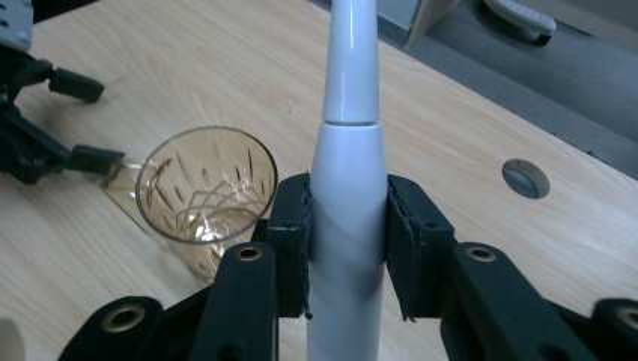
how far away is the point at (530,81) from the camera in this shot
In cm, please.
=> 135.3
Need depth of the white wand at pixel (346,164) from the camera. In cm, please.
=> 8.5
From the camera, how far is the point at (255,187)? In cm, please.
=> 23.8
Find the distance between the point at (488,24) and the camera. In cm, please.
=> 155.7
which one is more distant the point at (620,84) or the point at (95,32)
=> point at (620,84)
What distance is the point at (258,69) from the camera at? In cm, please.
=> 38.6
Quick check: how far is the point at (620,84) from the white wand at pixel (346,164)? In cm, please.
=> 188.6
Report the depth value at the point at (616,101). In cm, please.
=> 133.7
